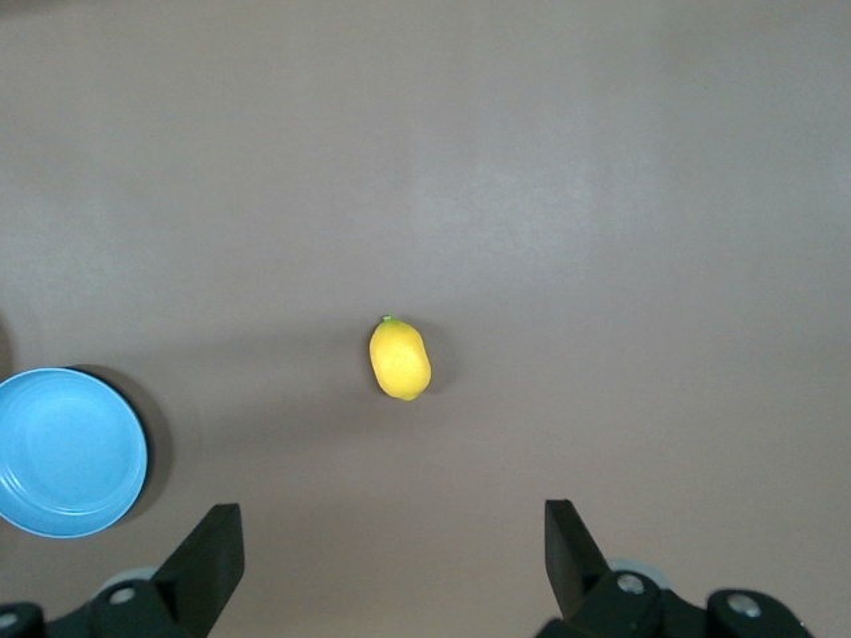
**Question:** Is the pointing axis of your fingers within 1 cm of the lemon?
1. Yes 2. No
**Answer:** 2

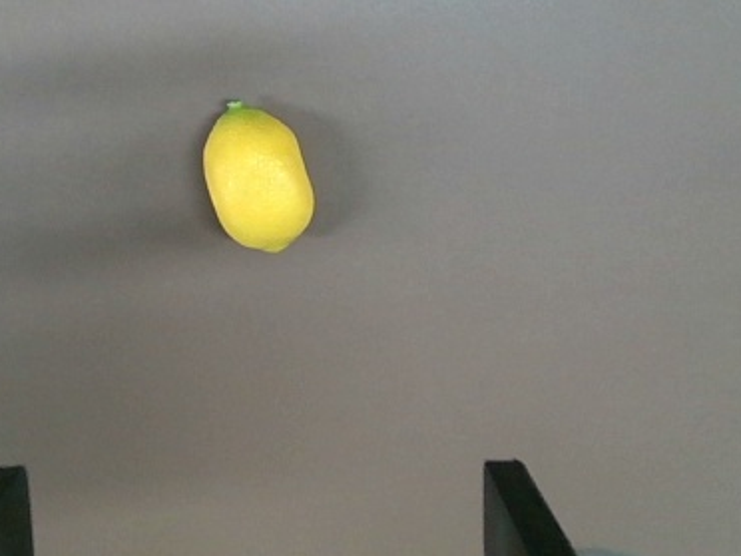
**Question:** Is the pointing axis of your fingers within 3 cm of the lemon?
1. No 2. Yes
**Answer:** 1

